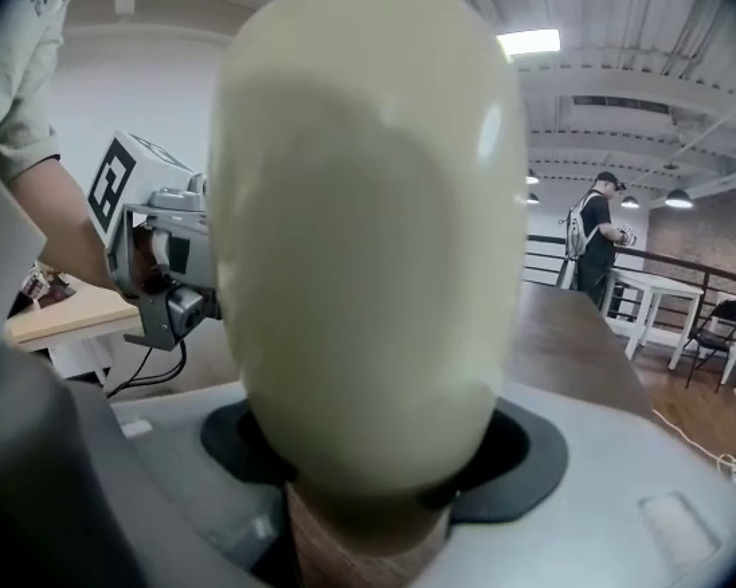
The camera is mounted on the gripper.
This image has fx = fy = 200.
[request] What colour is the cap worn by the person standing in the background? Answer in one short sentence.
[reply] The cap is black.
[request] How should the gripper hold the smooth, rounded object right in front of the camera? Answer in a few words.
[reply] Gently, with an even grip around its sides.
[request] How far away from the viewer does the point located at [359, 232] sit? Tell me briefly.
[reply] I'd say 1.7 inches.
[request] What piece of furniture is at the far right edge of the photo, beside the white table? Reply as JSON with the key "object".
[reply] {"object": "folding chair"}
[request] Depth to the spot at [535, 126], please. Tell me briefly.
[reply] Approximately 84.3 inches.
